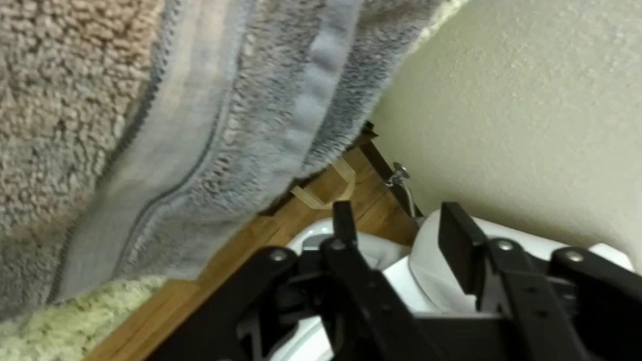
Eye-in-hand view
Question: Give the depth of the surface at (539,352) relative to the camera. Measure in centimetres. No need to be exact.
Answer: 7 centimetres.

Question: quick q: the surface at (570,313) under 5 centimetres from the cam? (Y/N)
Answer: N.

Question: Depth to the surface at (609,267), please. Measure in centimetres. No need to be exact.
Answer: 11 centimetres.

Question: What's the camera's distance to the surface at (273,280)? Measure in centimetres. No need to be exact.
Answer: 11 centimetres.

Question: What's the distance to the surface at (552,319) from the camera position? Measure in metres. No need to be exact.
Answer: 0.08 metres.

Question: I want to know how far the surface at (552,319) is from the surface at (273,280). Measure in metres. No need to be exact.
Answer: 0.07 metres.

